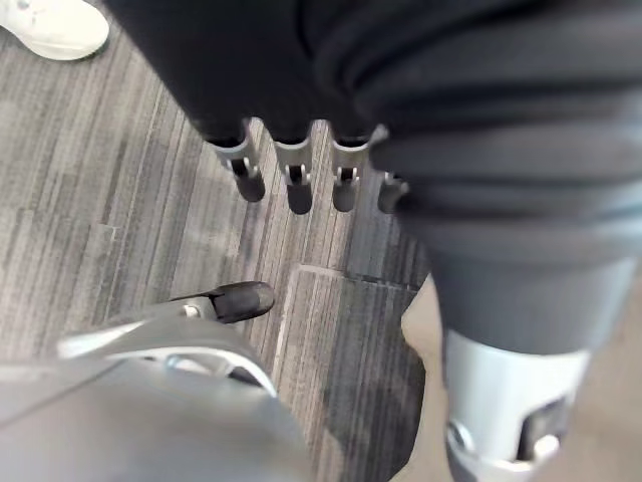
The camera is separated from the white shoe at 55,25 by 448 mm.
Between pixel 180,104 and pixel 216,203, the one that comes first in depth is pixel 180,104.
By my estimate, pixel 150,453 is 111 mm from the camera.
The camera sees pixel 107,450 at a depth of 105 mm.
